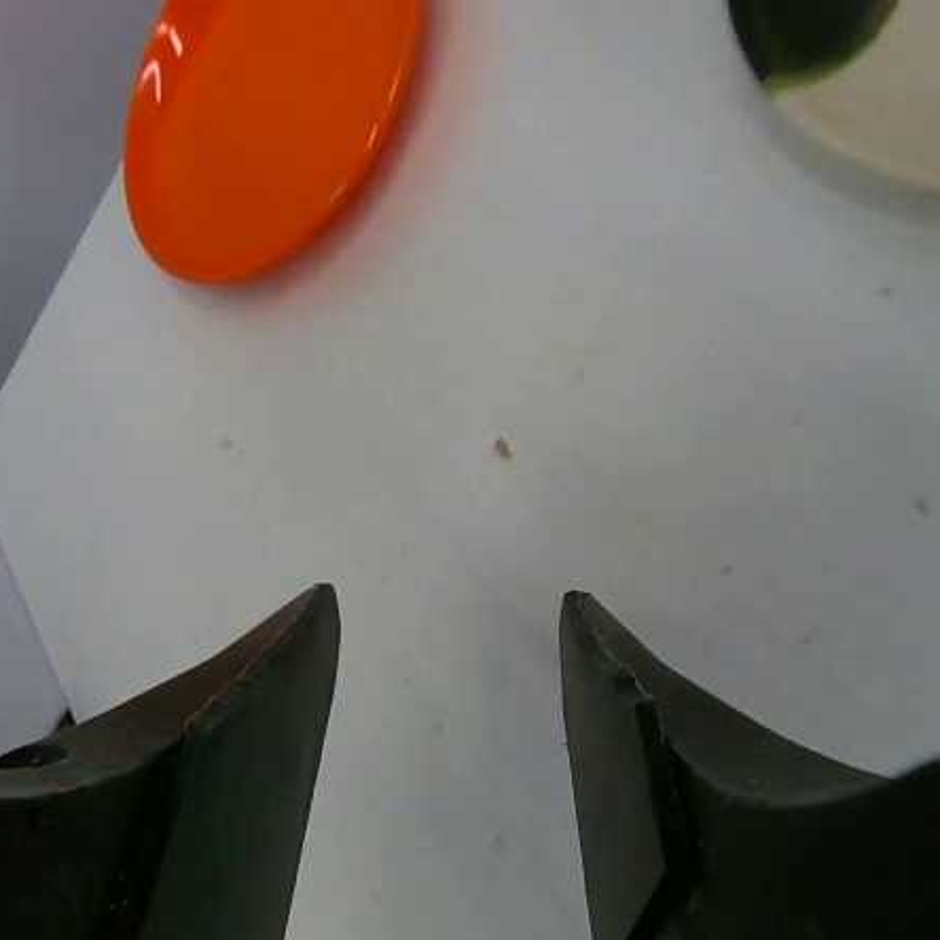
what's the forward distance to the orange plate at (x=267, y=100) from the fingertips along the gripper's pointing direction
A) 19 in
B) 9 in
B
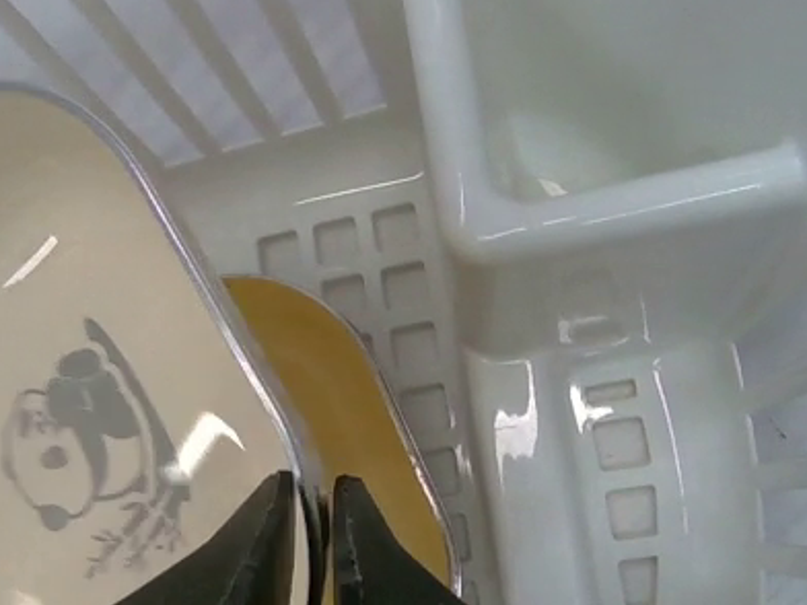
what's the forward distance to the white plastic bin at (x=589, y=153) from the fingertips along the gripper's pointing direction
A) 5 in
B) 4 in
A
